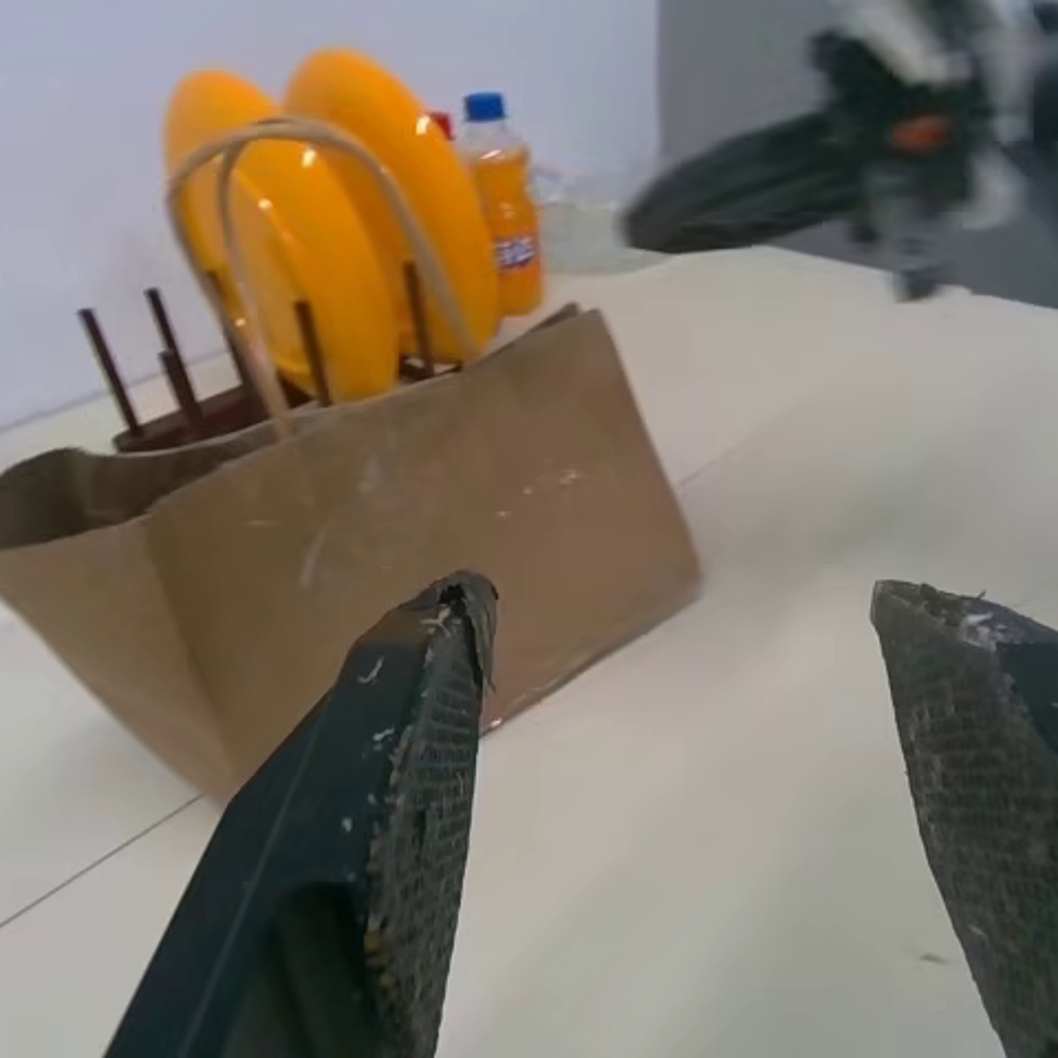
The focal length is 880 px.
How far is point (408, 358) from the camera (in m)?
0.564
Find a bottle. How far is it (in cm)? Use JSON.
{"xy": [501, 159], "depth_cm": 64.9}
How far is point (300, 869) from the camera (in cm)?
5.8
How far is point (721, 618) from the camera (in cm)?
37.9
